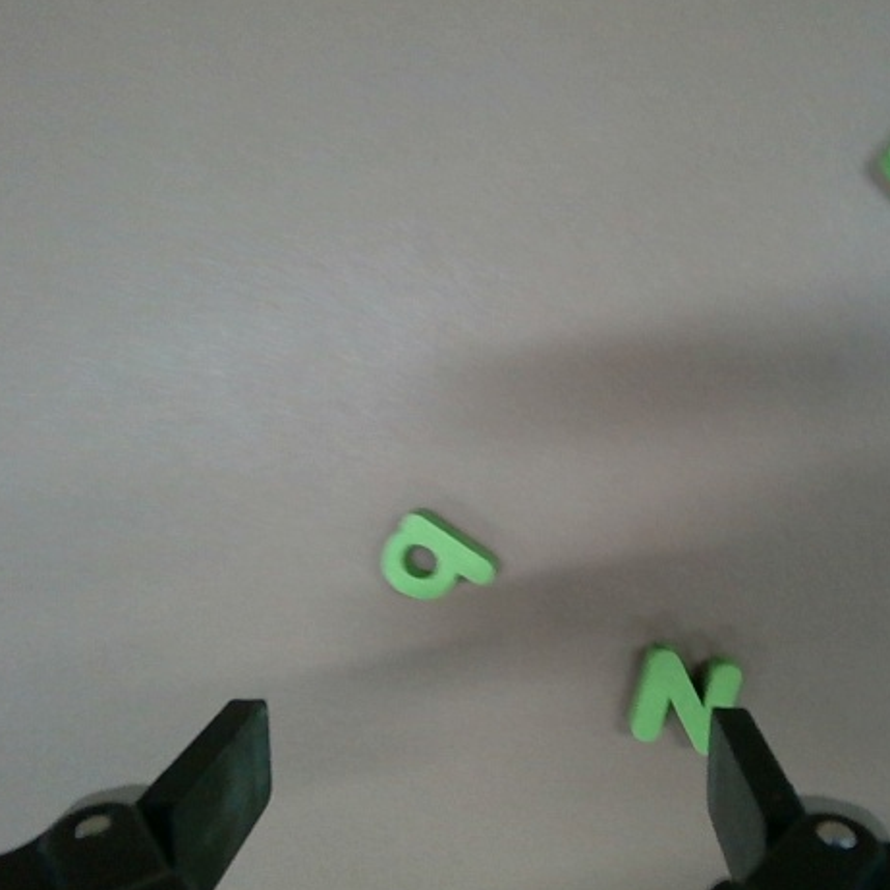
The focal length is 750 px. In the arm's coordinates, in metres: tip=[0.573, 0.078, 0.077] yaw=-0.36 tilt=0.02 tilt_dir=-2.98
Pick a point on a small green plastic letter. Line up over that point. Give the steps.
Small green plastic letter: pixel (464, 558)
Spot straight below the gripper: (510, 628)
Offset right in the picture ≈ -0.014 m
Offset up in the picture ≈ 0.025 m
Picture right, in the arm's axes = (cos(yaw), sin(yaw)) = (cos(-0.36), sin(-0.36)) = (0.936, -0.352)
Picture up, in the arm's axes = (-sin(yaw), cos(yaw)) = (0.352, 0.936)
Move = offset right × picture right + offset up × picture up = -0.014 × (0.936, -0.352) + 0.025 × (0.352, 0.936) = (-0.004, 0.028) m
Target = tip + move = (0.573, 0.078) + (-0.004, 0.028) = (0.569, 0.106) m
Length of the move = √((-0.004)² + 0.028²) = 0.028 m
Lined up before moving (within 0.02 m)? 0.028 ≥ 0.02, so no
